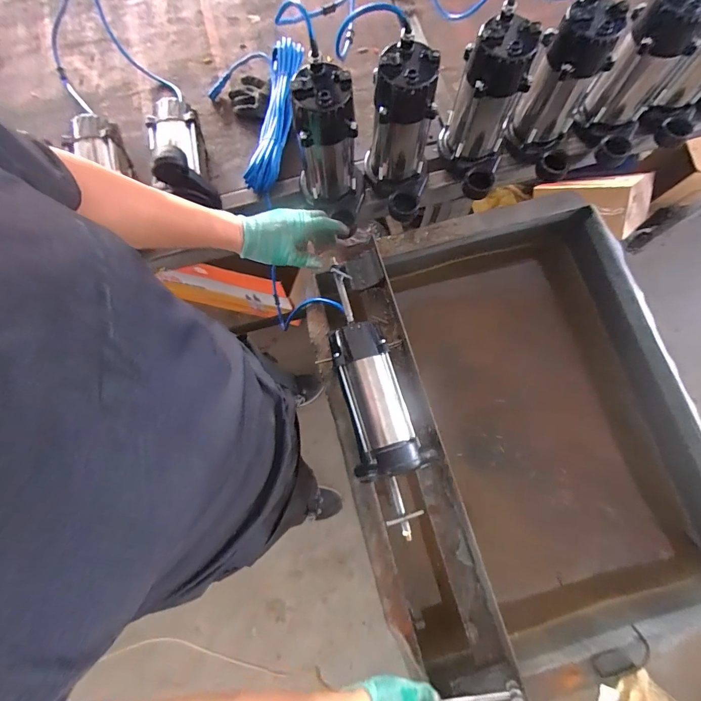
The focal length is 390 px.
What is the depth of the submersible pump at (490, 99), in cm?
65.0
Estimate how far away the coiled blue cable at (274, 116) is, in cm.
75.8
